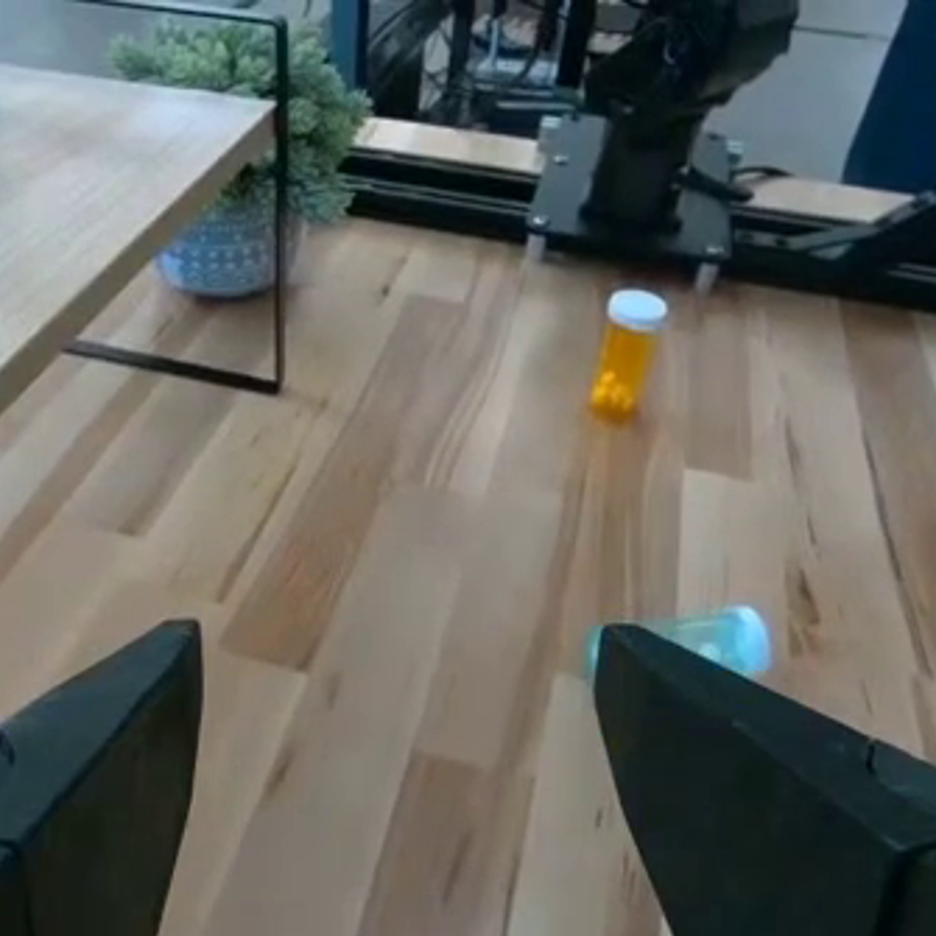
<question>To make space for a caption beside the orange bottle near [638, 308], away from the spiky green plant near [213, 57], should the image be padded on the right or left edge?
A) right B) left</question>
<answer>A) right</answer>
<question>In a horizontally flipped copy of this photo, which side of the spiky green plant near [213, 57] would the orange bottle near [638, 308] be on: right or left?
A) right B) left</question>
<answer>B) left</answer>
